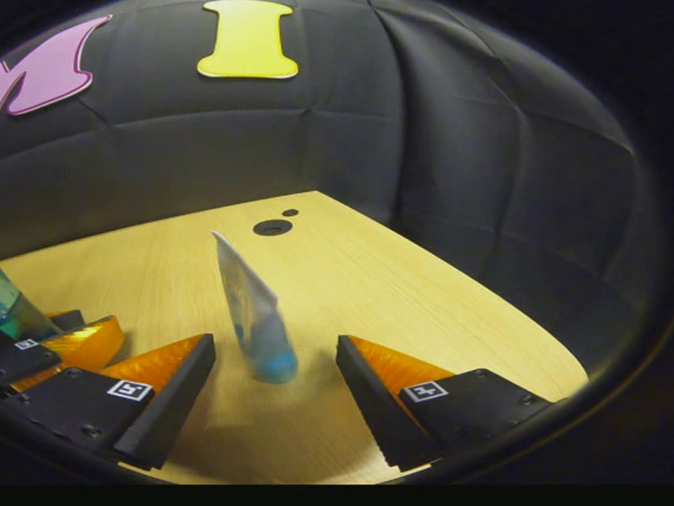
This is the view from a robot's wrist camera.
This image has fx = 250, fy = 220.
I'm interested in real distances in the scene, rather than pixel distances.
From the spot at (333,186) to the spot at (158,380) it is 0.52 metres.
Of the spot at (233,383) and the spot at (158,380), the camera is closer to the spot at (158,380).
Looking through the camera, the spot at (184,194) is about 0.34 metres away.
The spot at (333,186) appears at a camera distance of 0.53 metres.
